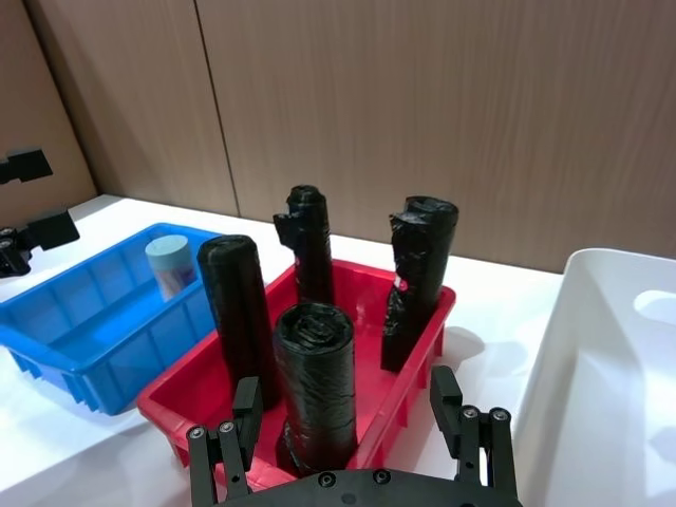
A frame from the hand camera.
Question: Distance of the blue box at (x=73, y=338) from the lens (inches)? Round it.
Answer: 19 inches.

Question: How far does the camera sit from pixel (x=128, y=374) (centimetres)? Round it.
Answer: 38 centimetres.

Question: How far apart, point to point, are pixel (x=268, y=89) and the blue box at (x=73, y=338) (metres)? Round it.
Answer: 0.41 metres.

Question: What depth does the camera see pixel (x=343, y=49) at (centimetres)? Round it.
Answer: 52 centimetres.

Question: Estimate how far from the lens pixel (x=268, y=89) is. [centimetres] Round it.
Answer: 60 centimetres.

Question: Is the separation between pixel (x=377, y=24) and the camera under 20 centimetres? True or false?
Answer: False.

